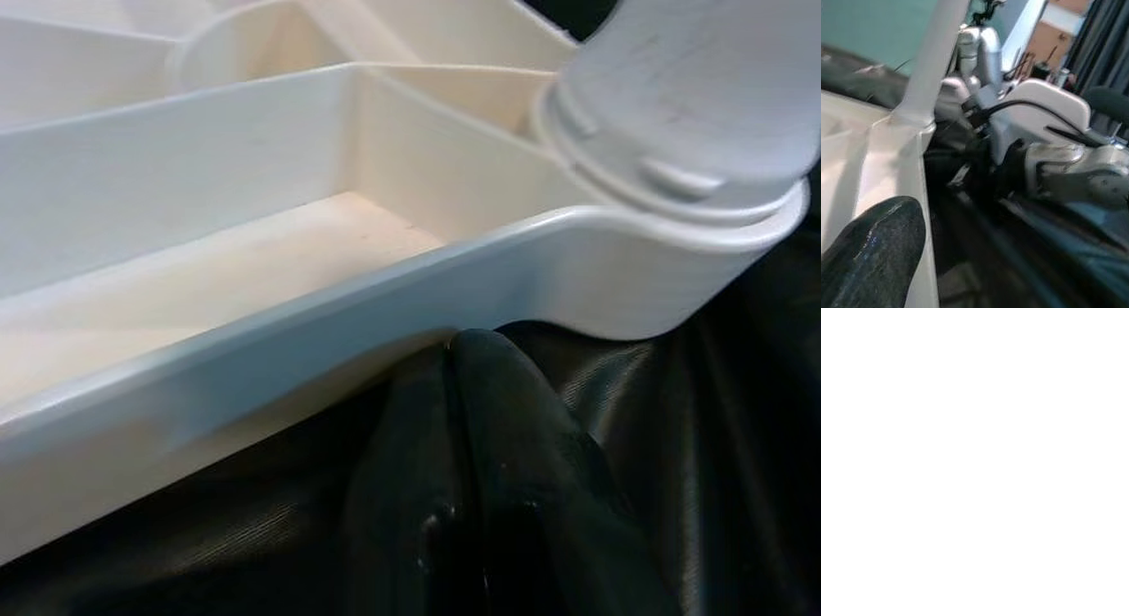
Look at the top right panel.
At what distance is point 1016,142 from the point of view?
0.388 m

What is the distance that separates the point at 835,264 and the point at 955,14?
0.305m

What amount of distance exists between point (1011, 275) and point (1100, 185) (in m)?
0.119

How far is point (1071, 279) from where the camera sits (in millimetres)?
348

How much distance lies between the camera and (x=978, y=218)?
1.300 feet

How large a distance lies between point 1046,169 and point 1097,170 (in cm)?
5.6

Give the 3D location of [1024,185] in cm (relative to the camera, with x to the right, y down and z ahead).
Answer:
(5.5, 3.5, 39.9)

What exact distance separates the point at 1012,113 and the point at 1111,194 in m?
0.127

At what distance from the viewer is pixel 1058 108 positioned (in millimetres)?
358

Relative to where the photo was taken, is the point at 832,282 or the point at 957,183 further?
the point at 957,183

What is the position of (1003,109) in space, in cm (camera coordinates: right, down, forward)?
(3.0, -4.6, 37.4)

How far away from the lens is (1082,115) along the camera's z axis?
35.7cm

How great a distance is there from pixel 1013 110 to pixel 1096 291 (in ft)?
0.645

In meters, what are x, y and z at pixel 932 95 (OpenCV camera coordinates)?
(-0.042, -0.057, 0.359)

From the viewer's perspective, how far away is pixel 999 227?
0.393 meters

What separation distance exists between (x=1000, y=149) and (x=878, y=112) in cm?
13.3

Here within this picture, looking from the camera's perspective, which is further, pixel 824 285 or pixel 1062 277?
pixel 1062 277

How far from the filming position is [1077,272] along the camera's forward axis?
0.354 meters

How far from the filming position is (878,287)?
0.230ft

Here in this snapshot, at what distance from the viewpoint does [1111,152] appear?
339 mm

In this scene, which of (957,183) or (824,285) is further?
(957,183)
